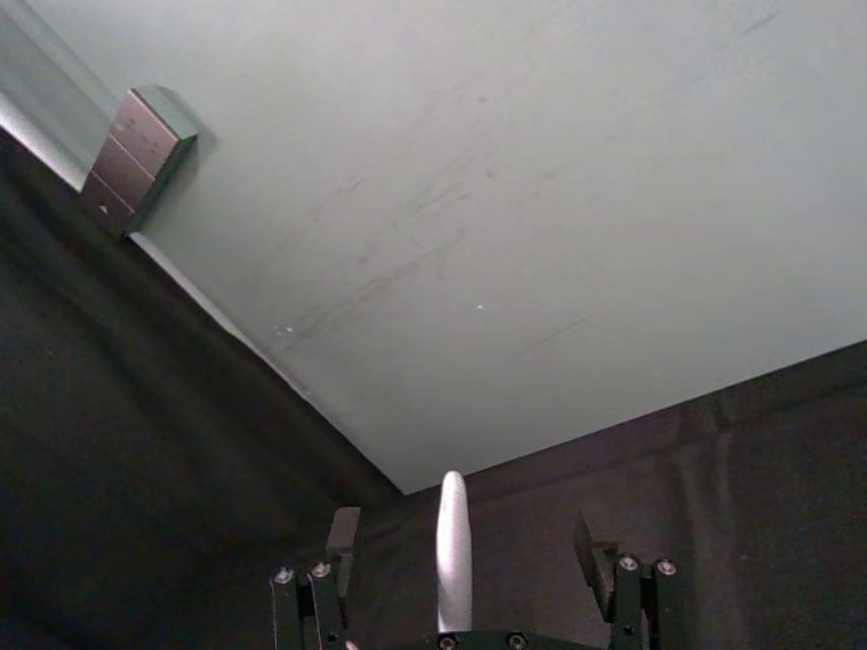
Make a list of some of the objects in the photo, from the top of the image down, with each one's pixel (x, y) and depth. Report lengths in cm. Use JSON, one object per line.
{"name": "brown metal block", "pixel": [136, 126], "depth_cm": 73.7}
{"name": "brown metal block", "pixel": [114, 165], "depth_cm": 79.4}
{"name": "brown metal block", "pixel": [96, 198], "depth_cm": 84.6}
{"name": "black fabric curtain", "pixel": [142, 443], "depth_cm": 88.5}
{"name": "black fabric curtain", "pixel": [756, 490], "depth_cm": 28.4}

